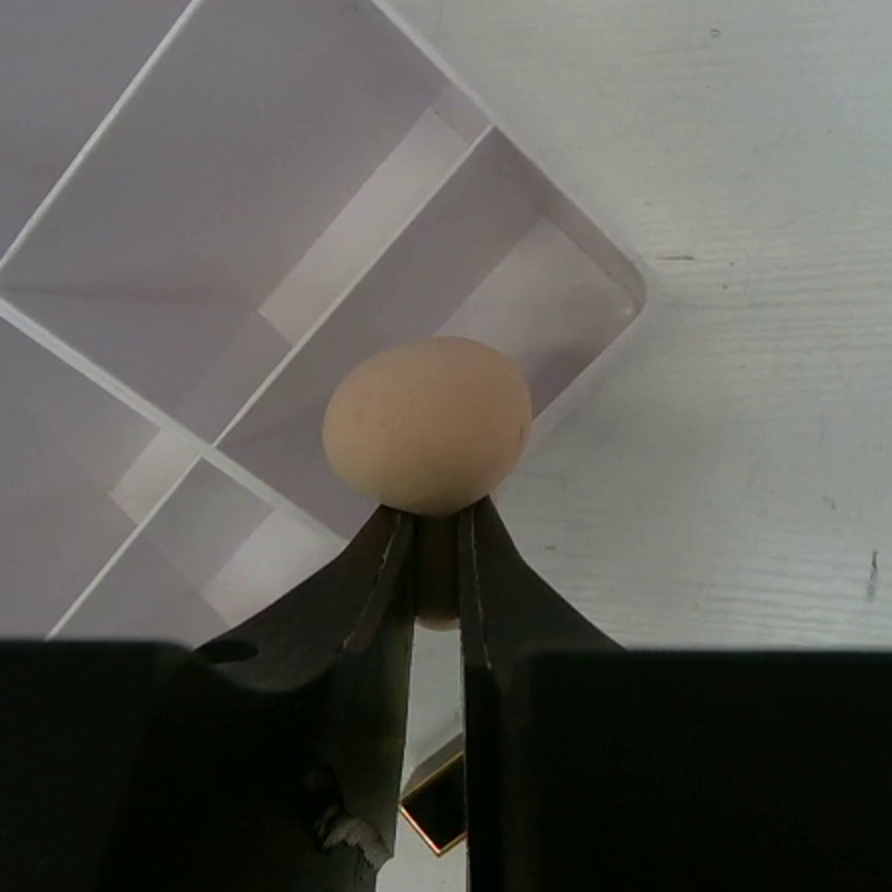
Let me know whether the beige sponge exceeds 2cm in width.
[A] No
[B] Yes
B
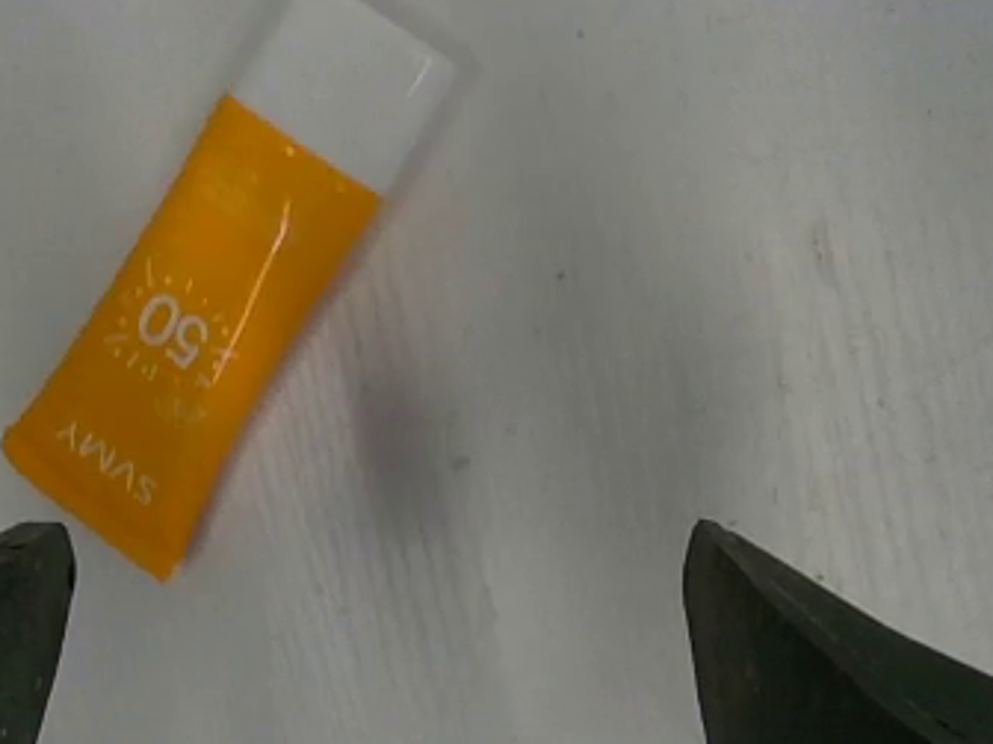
Let me know whether the white cap exceeds 6.4cm in width.
[A] Yes
[B] No
B
